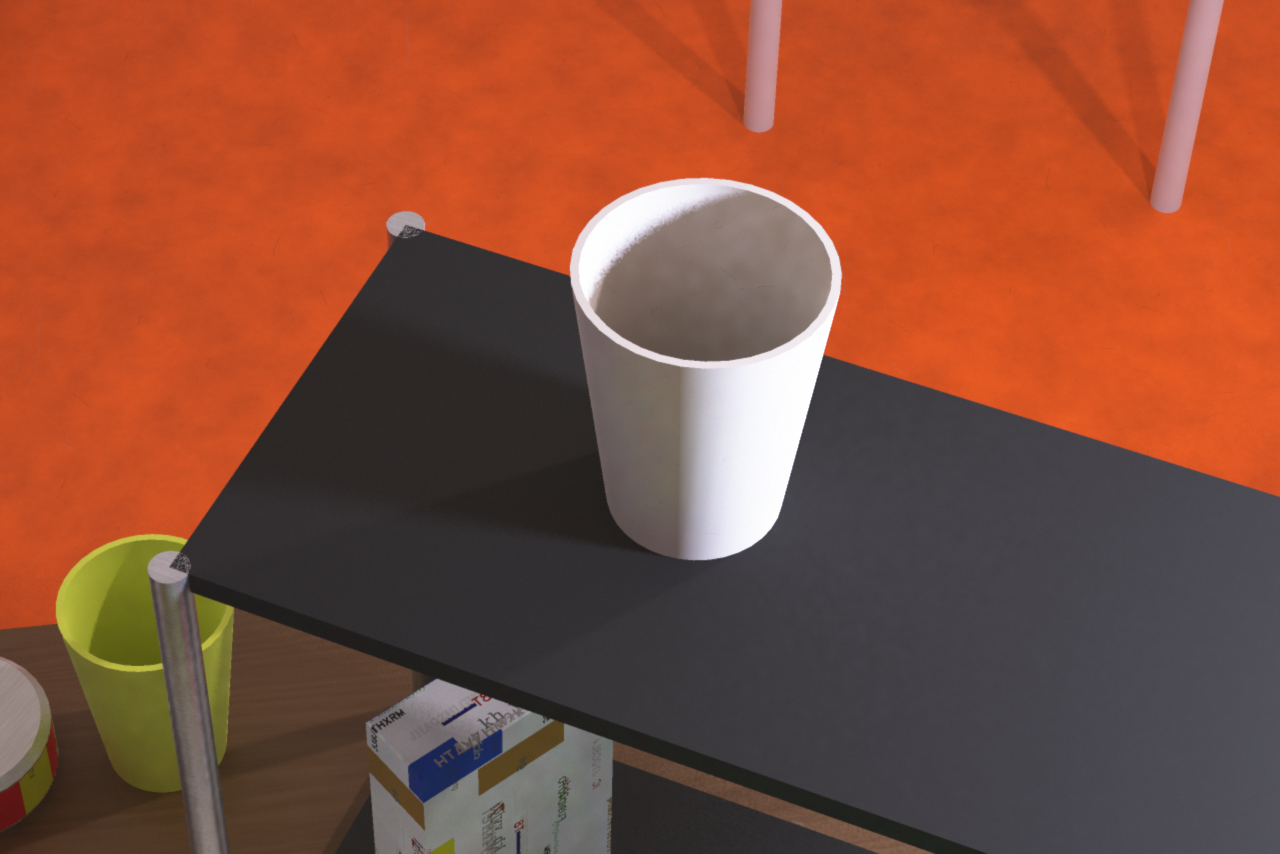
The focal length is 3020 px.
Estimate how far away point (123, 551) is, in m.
1.30
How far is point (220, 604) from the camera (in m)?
1.30
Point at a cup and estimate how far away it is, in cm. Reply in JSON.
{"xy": [703, 302], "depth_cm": 103.6}
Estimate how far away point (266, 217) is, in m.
2.70
